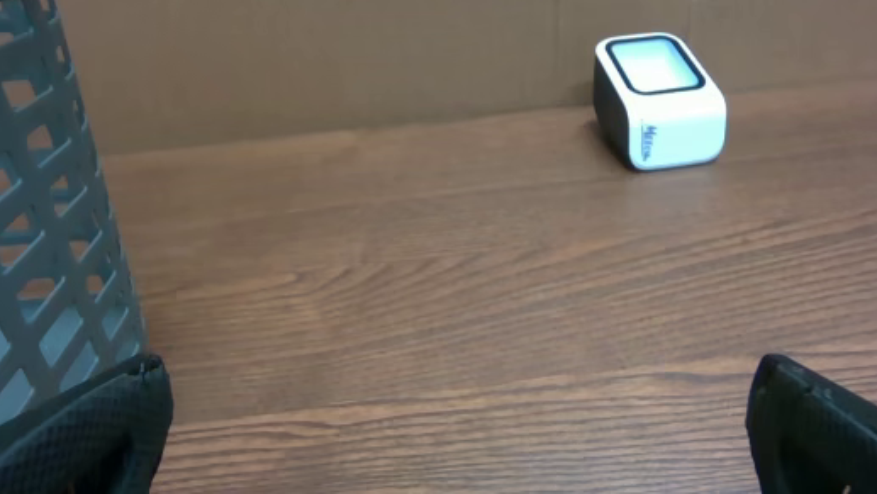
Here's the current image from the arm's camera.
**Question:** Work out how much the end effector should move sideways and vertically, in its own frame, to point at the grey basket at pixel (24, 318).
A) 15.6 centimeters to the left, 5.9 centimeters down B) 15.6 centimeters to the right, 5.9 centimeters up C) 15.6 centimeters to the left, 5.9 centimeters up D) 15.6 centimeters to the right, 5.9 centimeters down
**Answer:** A)

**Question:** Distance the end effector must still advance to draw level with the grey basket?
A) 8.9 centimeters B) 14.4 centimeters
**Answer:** A)

